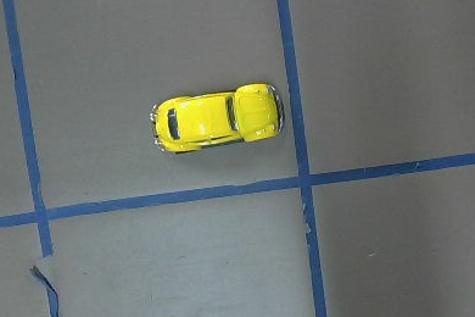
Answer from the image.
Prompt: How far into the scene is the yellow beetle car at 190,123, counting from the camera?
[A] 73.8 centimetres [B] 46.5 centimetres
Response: B

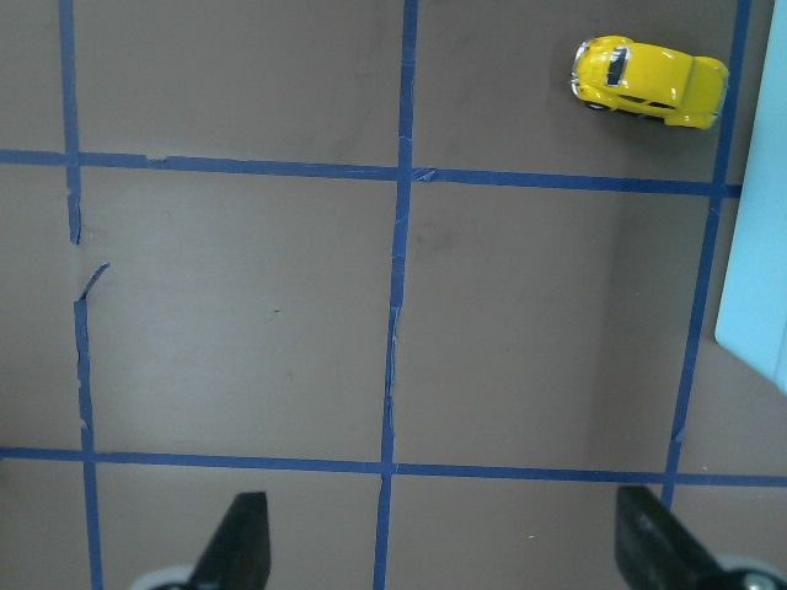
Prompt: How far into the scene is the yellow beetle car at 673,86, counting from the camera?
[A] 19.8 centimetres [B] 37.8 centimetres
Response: B

